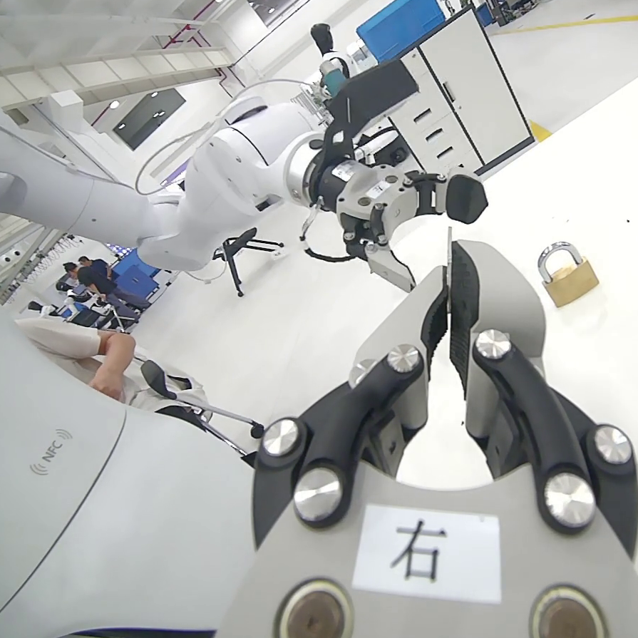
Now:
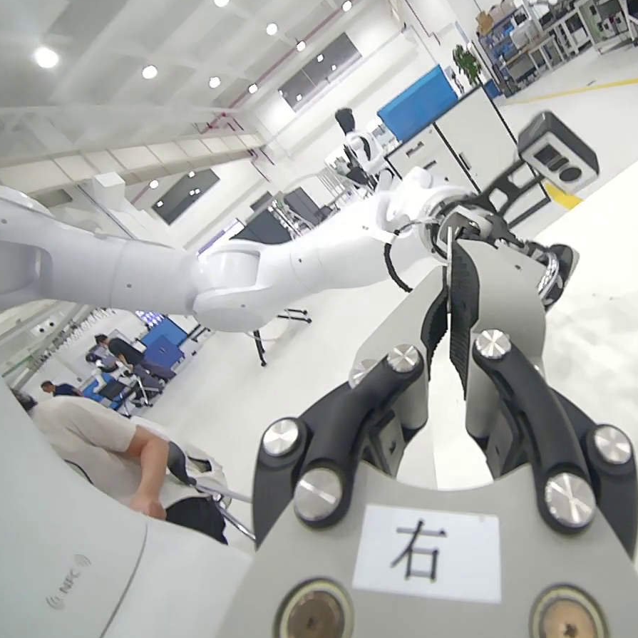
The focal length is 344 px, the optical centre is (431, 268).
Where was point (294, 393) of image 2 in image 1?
[272, 325]
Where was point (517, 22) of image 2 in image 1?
out of view
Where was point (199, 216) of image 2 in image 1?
[165, 141]
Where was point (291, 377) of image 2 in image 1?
[268, 308]
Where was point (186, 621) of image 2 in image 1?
[164, 490]
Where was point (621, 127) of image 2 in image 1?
[613, 67]
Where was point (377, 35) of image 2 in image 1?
out of view
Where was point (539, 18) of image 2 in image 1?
out of view
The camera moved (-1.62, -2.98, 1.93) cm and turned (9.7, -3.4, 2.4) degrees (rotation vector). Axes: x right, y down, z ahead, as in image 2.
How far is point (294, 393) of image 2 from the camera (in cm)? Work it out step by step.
In image 1: (272, 325)
Lens distortion: small
Without the rotation = (272, 325) rotated by (-9.7, 3.4, -2.4) degrees = (293, 391)
Disparity in y = 391 − 393 = -2 px, too small to triangulate
Depth ≈ 244.6 cm
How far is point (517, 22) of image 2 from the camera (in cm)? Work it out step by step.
In image 1: out of view, so can't triangulate
Depth ≈ 477.8 cm
